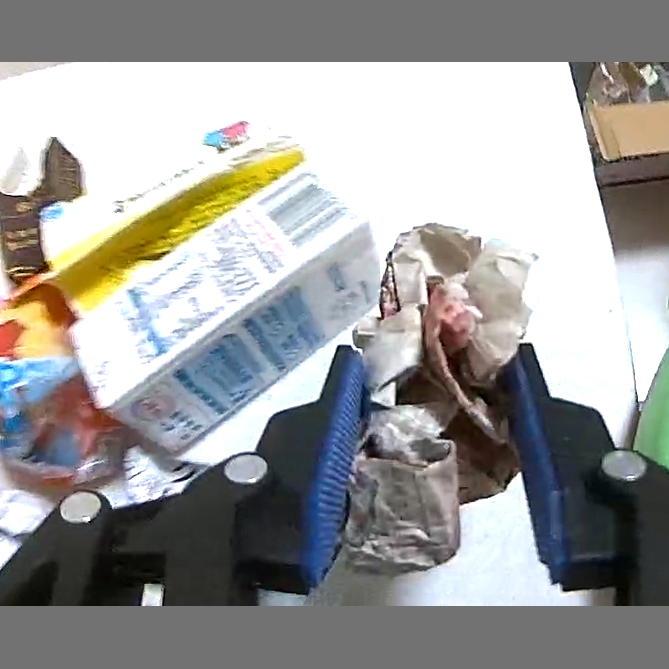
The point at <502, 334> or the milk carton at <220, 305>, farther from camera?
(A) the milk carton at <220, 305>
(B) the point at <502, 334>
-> (A)
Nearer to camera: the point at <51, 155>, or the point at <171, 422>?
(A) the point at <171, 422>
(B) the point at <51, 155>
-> (A)
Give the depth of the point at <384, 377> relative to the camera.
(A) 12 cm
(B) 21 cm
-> (A)
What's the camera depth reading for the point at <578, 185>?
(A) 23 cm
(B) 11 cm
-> (A)
